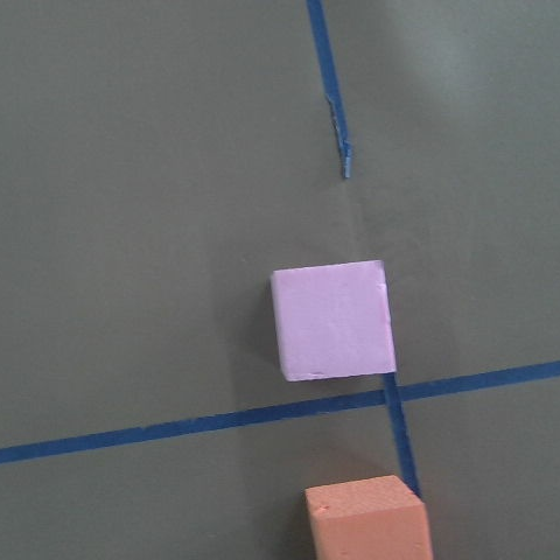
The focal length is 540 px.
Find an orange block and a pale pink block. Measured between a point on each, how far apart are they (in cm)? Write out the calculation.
Orange block: at (363, 519), depth: about 29.5 cm
Pale pink block: at (331, 315), depth: about 30.1 cm
Offset across the image: about 11.2 cm
Depth offset = 30.1 - 29.5 = 0.6 cm
Straight-line distance = sqrt(offset across the image^2 + depth offset^2) = sqrt(11.2^2 + 0.6^2) = 11.2 cm
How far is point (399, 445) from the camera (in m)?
0.351
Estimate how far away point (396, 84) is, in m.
0.368
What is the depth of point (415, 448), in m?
0.350
